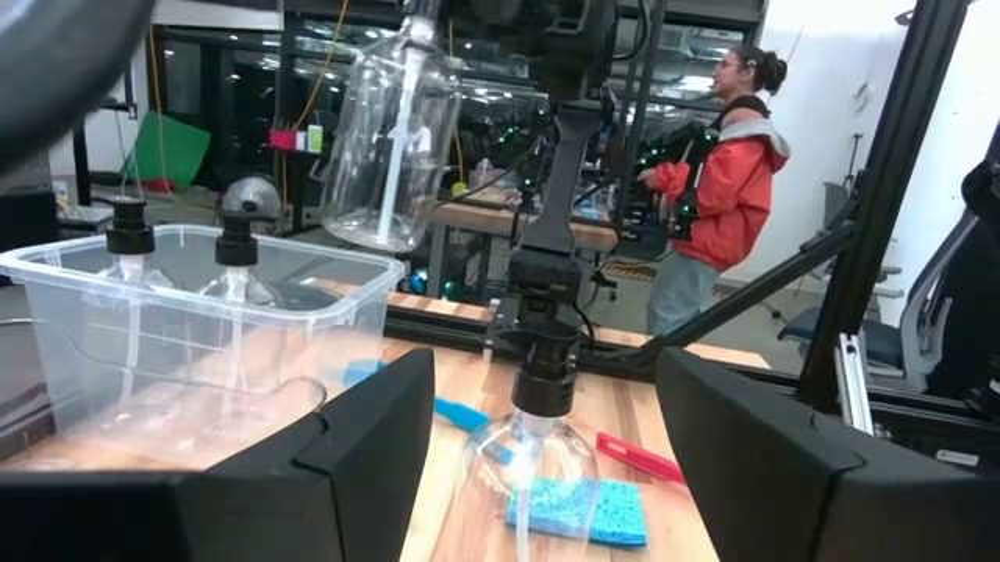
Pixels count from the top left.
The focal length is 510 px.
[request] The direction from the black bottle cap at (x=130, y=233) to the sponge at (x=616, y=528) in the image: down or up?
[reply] down
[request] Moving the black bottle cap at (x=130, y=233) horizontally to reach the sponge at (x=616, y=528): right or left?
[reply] right
